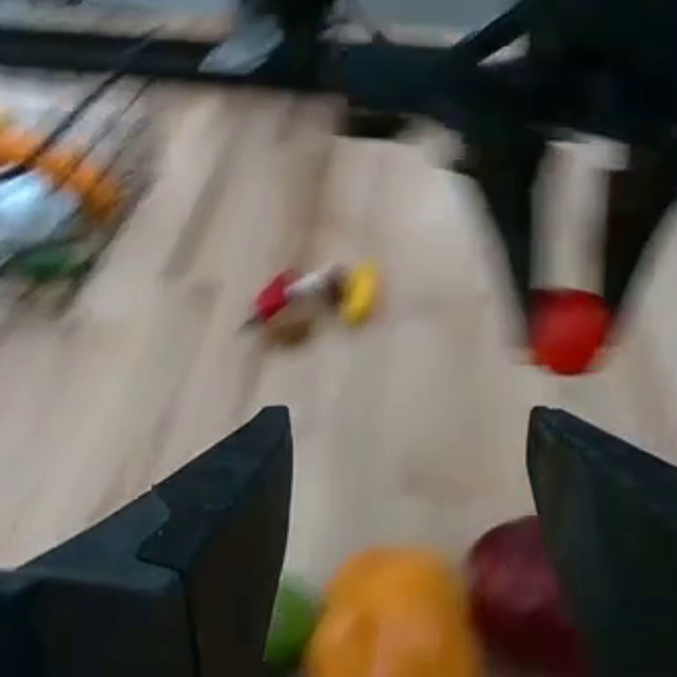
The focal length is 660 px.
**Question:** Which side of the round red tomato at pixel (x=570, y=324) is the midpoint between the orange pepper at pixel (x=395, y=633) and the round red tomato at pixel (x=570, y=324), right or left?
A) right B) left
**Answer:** B

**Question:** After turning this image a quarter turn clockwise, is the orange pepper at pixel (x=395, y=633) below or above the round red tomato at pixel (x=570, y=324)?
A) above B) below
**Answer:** A

